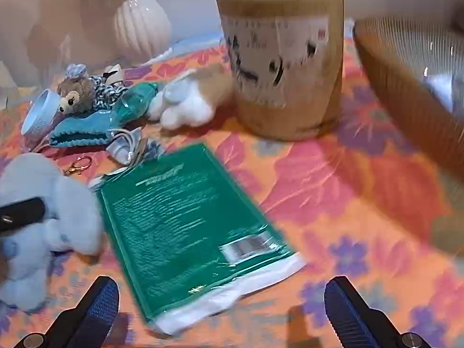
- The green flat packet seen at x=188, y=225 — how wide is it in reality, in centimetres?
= 9.4
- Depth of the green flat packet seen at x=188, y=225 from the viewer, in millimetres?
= 182
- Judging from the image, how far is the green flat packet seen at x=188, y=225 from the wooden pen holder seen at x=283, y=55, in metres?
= 0.131
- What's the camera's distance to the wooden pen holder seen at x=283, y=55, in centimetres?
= 17.9
